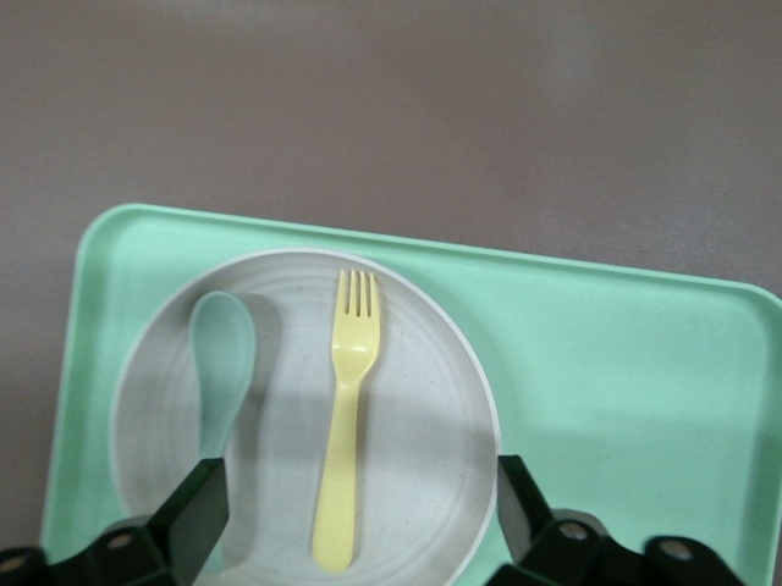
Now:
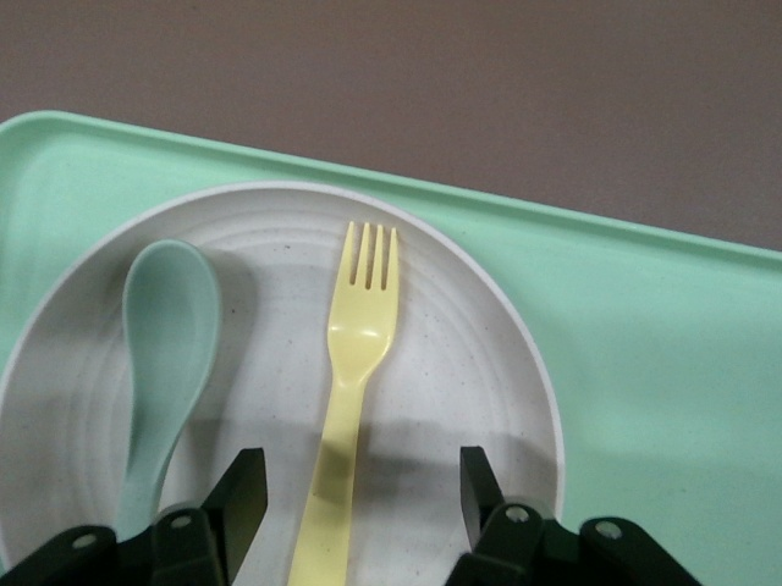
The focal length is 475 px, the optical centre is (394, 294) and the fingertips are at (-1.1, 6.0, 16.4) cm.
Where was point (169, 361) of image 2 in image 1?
[222, 375]
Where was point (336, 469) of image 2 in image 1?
[342, 449]
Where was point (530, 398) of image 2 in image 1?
[477, 391]
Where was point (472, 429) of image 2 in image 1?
[440, 415]
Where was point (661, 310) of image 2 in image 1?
[583, 320]
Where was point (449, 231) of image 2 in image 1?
[415, 270]
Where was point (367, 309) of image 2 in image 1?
[358, 331]
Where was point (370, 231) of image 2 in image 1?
[356, 276]
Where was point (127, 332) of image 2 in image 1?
[194, 355]
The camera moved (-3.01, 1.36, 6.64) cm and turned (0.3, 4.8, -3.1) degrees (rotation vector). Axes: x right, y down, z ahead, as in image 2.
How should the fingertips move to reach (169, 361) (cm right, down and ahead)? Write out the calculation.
In image 1: (222, 375)
Lens distortion: small
With the camera's turn undone = (222, 375) rotated by (-0.3, -4.8, 3.1) degrees = (171, 370)
Parallax in y = 370 − 361 = 9 px, too small to triangulate
Depth by eye ≈ 17.7 cm
Right of the camera = (x − centre x) × depth ÷ focal length = (169 − 394) × 17.7 ÷ 475 = -8.4 cm
Down from the camera = (y − centre y) × depth ÷ focal length = (361 − 294) × 17.7 ÷ 475 = 2.5 cm
From the fingertips = (right, down, depth) − fingertips = (-8.4, 2.5, 17.7) − (-1.1, 6.0, 16.4) = (-7.3, -3.5, 1.3) cm
Would the fingertips close on that exact spot? no
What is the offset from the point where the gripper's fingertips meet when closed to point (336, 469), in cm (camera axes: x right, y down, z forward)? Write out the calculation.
In image 1: (342, 449)
Lens distortion: small
With the camera's turn undone = (342, 449) rotated by (-0.3, -4.8, 3.1) degrees = (293, 450)
Parallax in x = 293 − 336 = -43 px
Pixels from centre = 293 − 394 = -101 px
Depth = (focal length × move right − pixels from centre × move ahead) ÷ parallax = (475 × (-3.01) − (-101) × 6.64) ÷ (-43) = (-1429.75 − (-670.64)) ÷ (-43) = -759.11 ÷ (-43) = 17.7 cm
Right of the camera = (x − centre x) × depth ÷ focal length = (336 − 394) × 17.7 ÷ 475 = -2.2 cm
Down from the camera = (y − centre y) × depth ÷ focal length = (469 − 294) × 17.7 ÷ 475 = 6.5 cm
From the fingertips = (right, down, depth) − fingertips = (-2.2, 6.5, 17.7) − (-1.1, 6.0, 16.4) = (-1.1, 0.5, 1.3) cm
Would the fingertips close on that exact spot? maybe
